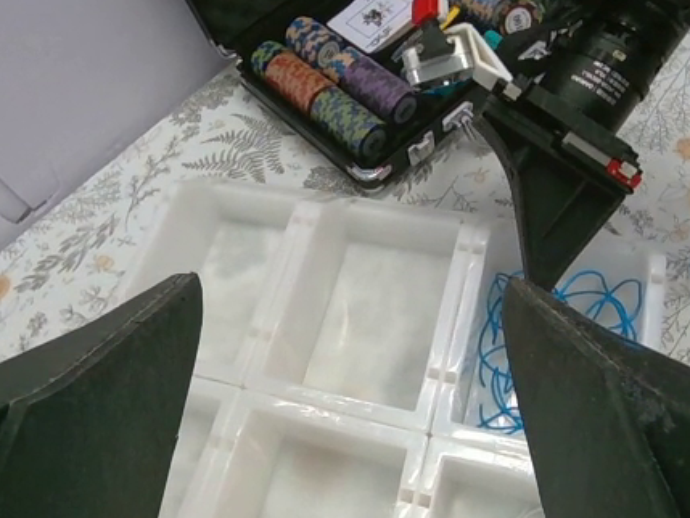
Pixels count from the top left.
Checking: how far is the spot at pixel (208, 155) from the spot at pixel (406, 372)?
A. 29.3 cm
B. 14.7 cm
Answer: A
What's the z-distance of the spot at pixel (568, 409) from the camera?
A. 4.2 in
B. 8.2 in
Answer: A
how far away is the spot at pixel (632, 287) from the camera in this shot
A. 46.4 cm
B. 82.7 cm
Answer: A
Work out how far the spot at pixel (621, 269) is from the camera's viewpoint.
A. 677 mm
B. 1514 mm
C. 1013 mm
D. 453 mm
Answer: D
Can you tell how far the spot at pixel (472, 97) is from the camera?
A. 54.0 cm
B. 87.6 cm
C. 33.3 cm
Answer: A
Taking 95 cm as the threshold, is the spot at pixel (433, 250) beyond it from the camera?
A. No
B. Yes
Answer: A
